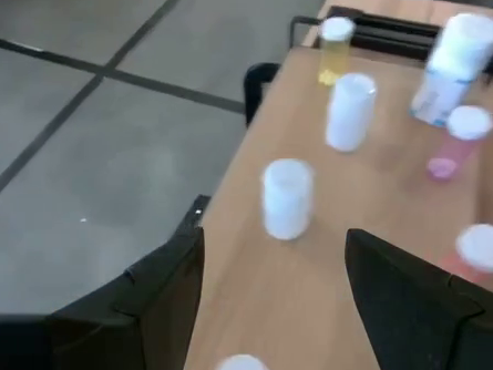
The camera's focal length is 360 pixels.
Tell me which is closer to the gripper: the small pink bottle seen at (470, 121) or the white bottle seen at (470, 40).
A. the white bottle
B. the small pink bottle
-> B
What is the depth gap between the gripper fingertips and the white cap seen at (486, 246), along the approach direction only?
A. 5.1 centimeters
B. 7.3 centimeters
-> B
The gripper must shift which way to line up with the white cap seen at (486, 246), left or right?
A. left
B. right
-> B
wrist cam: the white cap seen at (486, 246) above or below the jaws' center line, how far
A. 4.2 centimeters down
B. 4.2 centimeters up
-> A
